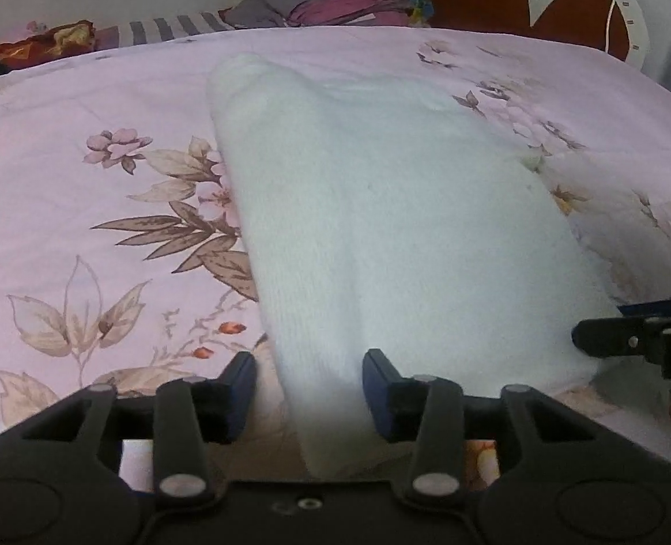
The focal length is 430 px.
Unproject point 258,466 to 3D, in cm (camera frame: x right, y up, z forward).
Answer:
(-2.5, -6.6, 13.3)

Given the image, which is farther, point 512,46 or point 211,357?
point 512,46

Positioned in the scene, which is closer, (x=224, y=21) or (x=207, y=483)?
(x=207, y=483)

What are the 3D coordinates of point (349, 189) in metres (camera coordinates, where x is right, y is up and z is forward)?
(0.007, 0.041, 0.206)

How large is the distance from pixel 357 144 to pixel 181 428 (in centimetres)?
18.8

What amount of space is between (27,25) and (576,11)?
189.3 centimetres

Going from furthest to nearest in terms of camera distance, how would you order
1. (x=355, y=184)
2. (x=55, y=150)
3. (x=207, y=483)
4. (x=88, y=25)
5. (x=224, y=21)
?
(x=224, y=21) > (x=88, y=25) > (x=55, y=150) > (x=355, y=184) > (x=207, y=483)

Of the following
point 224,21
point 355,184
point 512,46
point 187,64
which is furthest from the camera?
point 224,21

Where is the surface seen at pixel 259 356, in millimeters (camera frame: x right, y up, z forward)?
(-29, -32, 160)

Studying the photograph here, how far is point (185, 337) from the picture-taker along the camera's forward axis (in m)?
0.162

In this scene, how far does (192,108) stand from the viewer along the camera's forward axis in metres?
0.297

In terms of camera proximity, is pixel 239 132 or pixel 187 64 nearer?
pixel 239 132

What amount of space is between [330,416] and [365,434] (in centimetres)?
1.4

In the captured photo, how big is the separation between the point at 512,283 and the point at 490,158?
90 mm

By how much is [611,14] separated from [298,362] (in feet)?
3.811

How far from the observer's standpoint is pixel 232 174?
217 millimetres

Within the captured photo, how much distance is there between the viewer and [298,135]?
21.8cm

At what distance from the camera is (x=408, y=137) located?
0.245 meters

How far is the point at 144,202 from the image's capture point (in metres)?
0.213

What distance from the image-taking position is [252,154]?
217 mm

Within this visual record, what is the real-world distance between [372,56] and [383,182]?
296 millimetres

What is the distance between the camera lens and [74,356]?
0.474ft

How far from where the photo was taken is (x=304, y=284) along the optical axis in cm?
17.0
